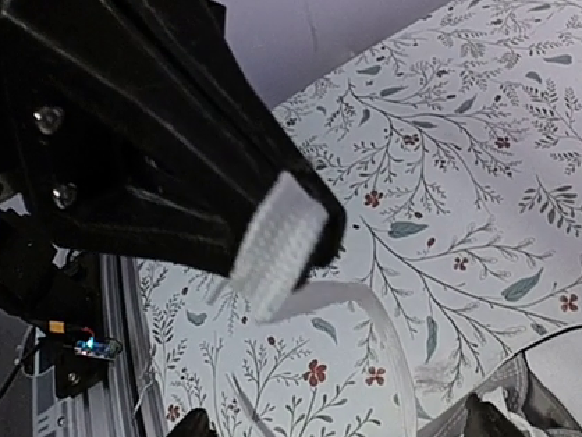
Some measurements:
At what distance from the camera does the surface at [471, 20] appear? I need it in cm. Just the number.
52.6

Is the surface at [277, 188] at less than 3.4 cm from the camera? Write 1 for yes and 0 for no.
0

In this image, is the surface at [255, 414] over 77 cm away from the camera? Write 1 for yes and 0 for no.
0

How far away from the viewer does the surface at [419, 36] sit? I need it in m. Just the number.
0.551

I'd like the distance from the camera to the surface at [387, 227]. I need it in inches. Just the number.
15.2

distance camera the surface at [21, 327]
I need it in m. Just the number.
0.538

